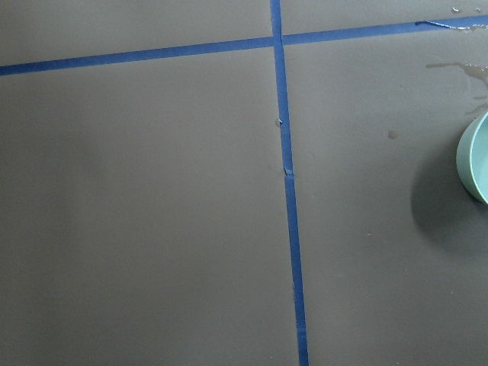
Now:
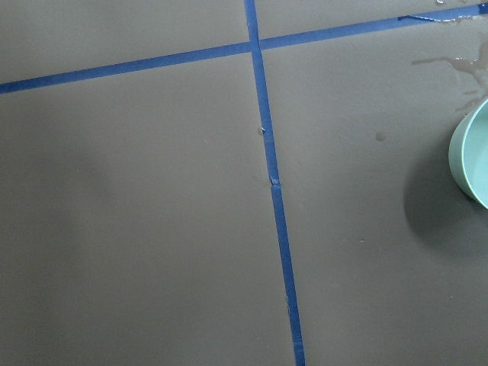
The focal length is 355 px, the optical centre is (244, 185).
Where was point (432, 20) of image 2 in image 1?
[448, 27]
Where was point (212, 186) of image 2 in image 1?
[228, 173]
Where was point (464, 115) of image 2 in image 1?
[473, 119]
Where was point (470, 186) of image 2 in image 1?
[477, 187]
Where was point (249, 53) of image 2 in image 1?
[271, 48]
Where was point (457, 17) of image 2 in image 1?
[472, 26]
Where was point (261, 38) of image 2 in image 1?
[283, 34]
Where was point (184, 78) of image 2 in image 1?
[208, 67]
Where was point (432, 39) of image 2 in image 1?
[447, 44]
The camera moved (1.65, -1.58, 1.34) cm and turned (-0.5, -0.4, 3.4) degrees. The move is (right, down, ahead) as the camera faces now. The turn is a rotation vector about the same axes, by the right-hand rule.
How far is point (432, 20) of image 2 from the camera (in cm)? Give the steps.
In image 1: (448, 27)
Lens distortion: small
Corrected for the turn = (448, 27) rotated by (0.5, 0.4, -3.4) degrees = (442, 11)
Disparity in x = 442 - 432 = 10 px
Pixels from centre = 442 - 244 = 198 px
Depth = (focal length × move right - pixels from centre × move ahead) / disparity = (355 × 1.65 - 198 × 1.34) / 10 = (585.75 - 265.32) / 10 = 320.43 / 10 = 32.0 cm
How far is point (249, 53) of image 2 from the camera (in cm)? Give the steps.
In image 1: (271, 48)
Lens distortion: small
Corrected for the turn = (271, 48) rotated by (0.5, 0.4, -3.4) degrees = (265, 43)
Disparity in x = 265 - 249 = 16 px
Pixels from centre = 265 - 244 = 21 px
Depth = (focal length × move right - pixels from centre × move ahead) / disparity = (355 × 1.65 - 21 × 1.34) / 16 = (585.75 - 28.14) / 16 = 557.61 / 16 = 34.9 cm
